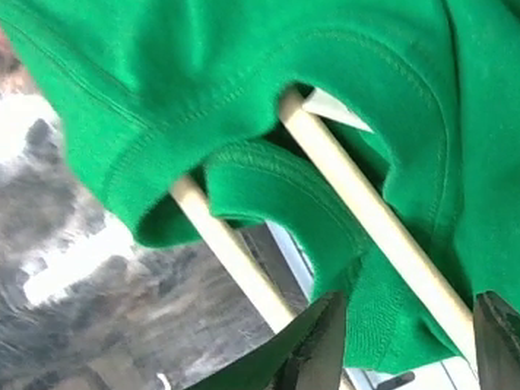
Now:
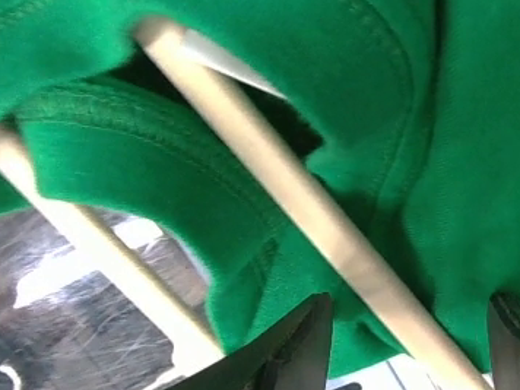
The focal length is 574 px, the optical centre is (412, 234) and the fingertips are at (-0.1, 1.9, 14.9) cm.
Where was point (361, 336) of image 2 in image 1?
[422, 335]
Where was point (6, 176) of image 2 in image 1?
[187, 214]
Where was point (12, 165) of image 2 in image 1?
[192, 205]
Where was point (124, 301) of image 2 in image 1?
[253, 320]
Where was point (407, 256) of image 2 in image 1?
[457, 270]
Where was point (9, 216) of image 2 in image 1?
[182, 255]
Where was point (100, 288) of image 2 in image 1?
[239, 307]
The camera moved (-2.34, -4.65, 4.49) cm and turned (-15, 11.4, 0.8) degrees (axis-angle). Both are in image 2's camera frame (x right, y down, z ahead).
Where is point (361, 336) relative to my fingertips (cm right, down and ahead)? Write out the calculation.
In image 1: (422, 335)
Lens distortion: small
Corrected for the turn = (422, 335) rotated by (15, -11.4, -0.8) degrees = (307, 184)
Shift in y = 184 - 336 = -152 px
Pixels from centre = 184 - 234 = -50 px
Depth = (focal length * move down - pixels from centre * move ahead) / shift = (574 * (-4.65) - (-50) * 4.49) / (-152) = (-2669.1 - (-224.5)) / (-152) = -2444.6 / (-152) = 16.1 cm
Right of the camera = (x - centre x) * depth / focal length = (361 - 412) * 16.1 / 574 = -1.4 cm
Down from the camera = (y - centre y) * depth / focal length = (336 - 234) * 16.1 / 574 = 2.9 cm
Offset = (right, down, depth) - fingertips = (-1.4, 2.9, 16.1) - (-0.1, 1.9, 14.9) = (-1.3, 1.0, 1.2) cm
Between the fingers? maybe
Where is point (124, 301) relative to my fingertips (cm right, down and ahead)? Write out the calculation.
In image 1: (253, 320)
Lens distortion: small
Corrected for the turn = (253, 320) rotated by (15, -11.4, -0.8) degrees = (122, 172)
Shift in y = 172 - 301 = -129 px
Pixels from centre = 172 - 234 = -62 px
Depth = (focal length * move down - pixels from centre * move ahead) / shift = (574 * (-4.65) - (-62) * 4.49) / (-129) = (-2669.1 - (-278.38)) / (-129) = -2390.72 / (-129) = 18.5 cm
Right of the camera = (x - centre x) * depth / focal length = (124 - 412) * 18.5 / 574 = -9.3 cm
Down from the camera = (y - centre y) * depth / focal length = (301 - 234) * 18.5 / 574 = 2.2 cm
Offset = (right, down, depth) - fingertips = (-9.3, 2.2, 18.5) - (-0.1, 1.9, 14.9) = (-9.2, 0.3, 3.6) cm
Between the fingers? no
